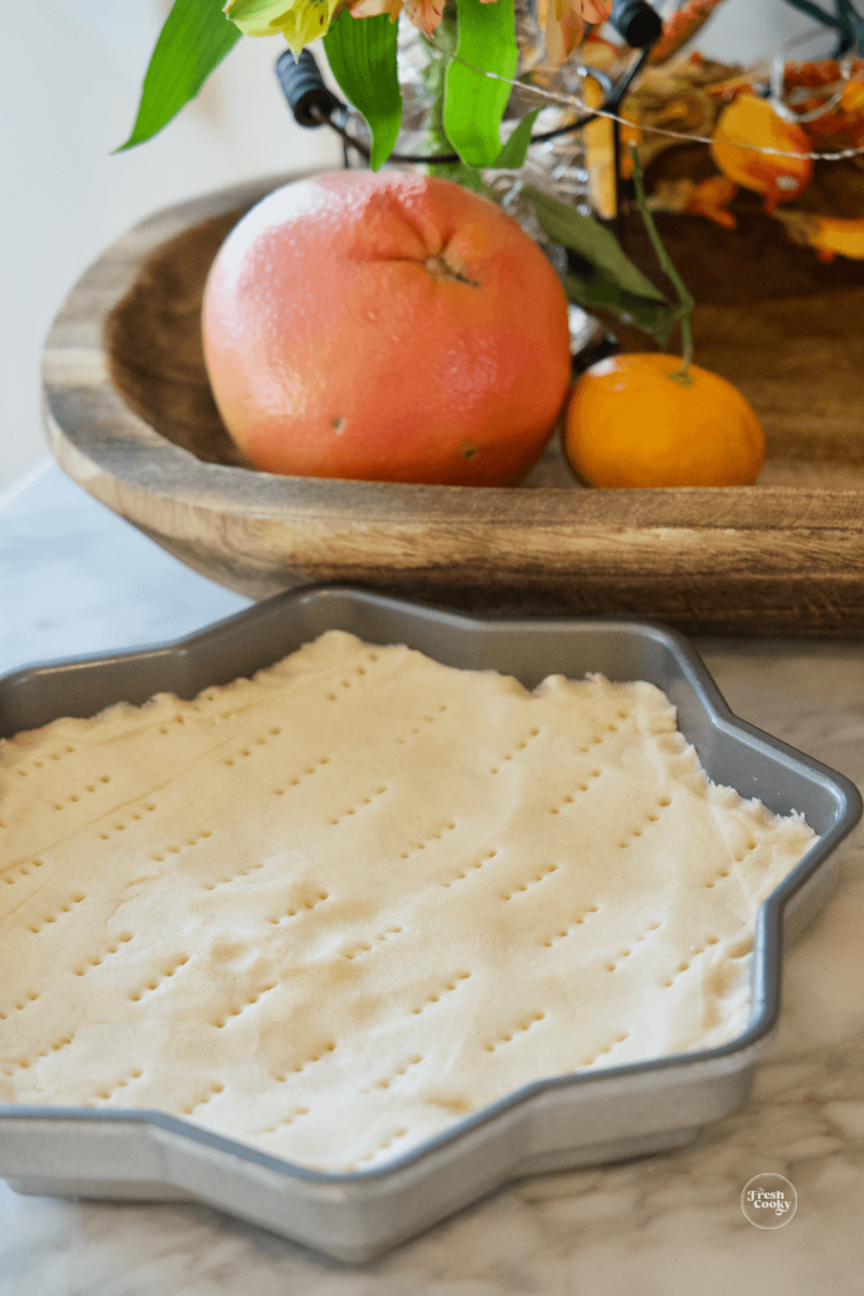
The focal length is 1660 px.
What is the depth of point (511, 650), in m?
0.538
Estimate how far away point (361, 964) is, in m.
0.453
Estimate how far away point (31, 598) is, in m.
0.641
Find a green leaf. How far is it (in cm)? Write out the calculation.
Position in the image: (368, 76)
Edge pixels: (346, 9), (389, 156)
Size in pixels = sqrt((389 - 346)^2 + (156 - 9)^2) = 153 px
True size ≈ 5.0 cm
Depth = focal length * true size / size in pixels = 1660 * 5.0 / 153 = 54.2 cm
